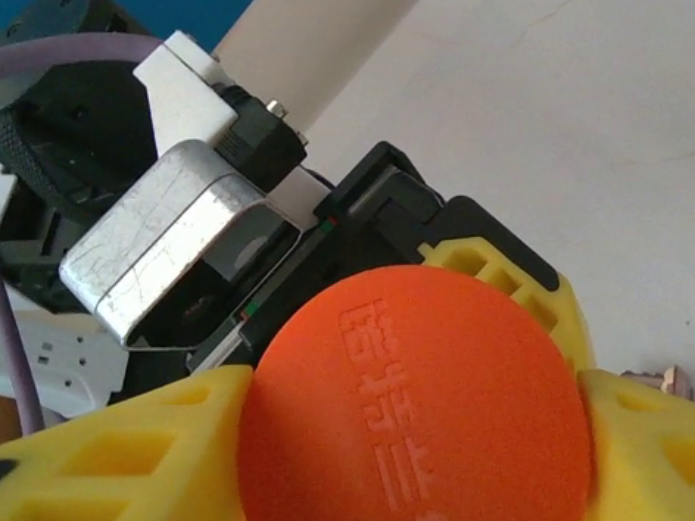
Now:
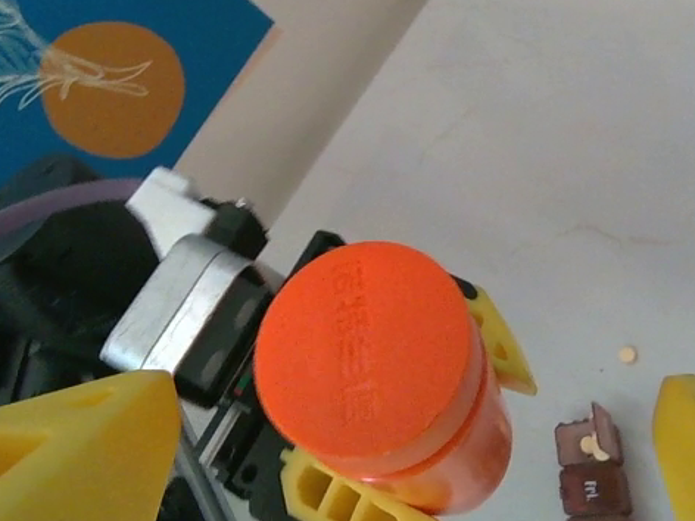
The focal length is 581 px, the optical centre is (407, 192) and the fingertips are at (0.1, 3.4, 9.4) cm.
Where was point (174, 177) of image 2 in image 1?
[196, 48]
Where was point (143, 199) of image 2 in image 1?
[153, 70]
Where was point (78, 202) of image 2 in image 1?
[81, 57]
